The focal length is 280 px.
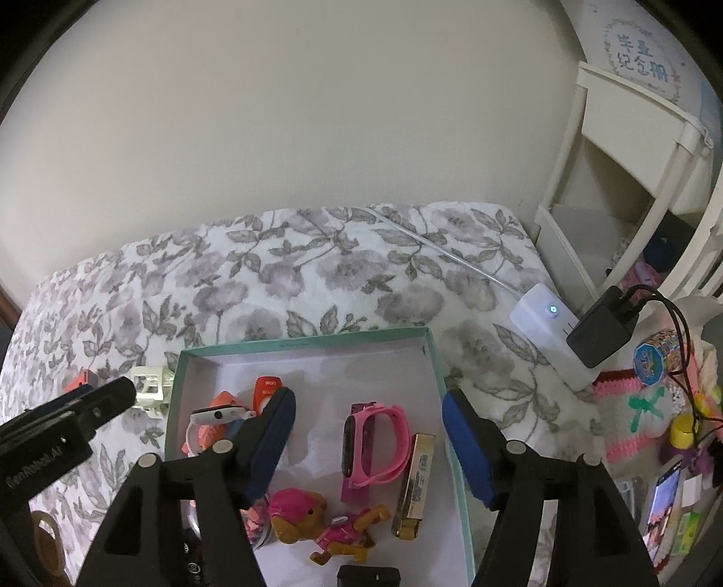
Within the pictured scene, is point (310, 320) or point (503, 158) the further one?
point (503, 158)

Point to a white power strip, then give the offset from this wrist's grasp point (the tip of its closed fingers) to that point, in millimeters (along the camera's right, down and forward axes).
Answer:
[551, 330], offset (179, -25, 98)

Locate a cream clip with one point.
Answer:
[149, 391]

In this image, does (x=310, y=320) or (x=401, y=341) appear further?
(x=310, y=320)

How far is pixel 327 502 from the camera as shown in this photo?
0.177 meters

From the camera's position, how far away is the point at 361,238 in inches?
13.32

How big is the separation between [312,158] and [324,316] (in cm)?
23.0

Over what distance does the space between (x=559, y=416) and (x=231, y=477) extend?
26.8cm

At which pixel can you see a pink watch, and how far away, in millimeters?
(375, 447), 202 millimeters

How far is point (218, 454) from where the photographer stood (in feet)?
0.221

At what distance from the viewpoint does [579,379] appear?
0.209 m

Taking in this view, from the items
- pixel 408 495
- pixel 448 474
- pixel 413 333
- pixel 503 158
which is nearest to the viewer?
pixel 408 495

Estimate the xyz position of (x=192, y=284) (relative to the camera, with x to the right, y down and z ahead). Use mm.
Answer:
(-225, -44, 308)

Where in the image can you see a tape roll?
(45, 538)

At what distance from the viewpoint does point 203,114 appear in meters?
0.255

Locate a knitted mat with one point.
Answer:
(633,420)

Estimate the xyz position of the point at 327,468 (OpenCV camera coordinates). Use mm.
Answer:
(-30, 117, 194)

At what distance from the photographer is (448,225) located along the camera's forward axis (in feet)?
1.159

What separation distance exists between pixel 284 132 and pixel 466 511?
0.447 meters

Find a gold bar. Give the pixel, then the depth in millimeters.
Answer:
(418, 483), 168 millimeters

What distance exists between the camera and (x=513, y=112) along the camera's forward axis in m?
0.267

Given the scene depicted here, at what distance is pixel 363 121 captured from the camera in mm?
296

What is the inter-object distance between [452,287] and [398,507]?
222 mm
